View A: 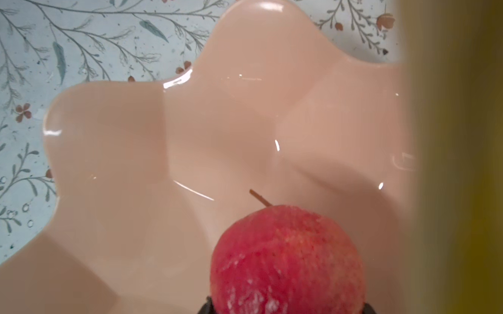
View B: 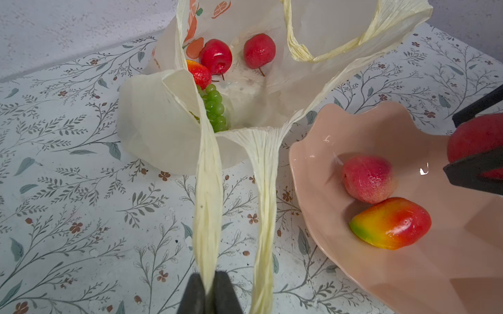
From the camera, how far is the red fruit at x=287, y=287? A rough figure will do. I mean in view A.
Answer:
Roughly 7cm
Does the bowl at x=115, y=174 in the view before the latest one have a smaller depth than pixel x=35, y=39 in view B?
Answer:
Yes
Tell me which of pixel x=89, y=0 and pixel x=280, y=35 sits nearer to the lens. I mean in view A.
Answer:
Pixel x=280, y=35
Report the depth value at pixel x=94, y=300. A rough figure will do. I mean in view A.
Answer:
Roughly 14cm
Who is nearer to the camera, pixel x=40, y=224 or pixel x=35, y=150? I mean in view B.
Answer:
Pixel x=40, y=224
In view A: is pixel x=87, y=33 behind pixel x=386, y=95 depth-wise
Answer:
Yes
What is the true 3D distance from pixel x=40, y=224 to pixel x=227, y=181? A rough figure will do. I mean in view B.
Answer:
Roughly 24cm
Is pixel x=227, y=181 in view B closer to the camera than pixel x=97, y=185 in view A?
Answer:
No
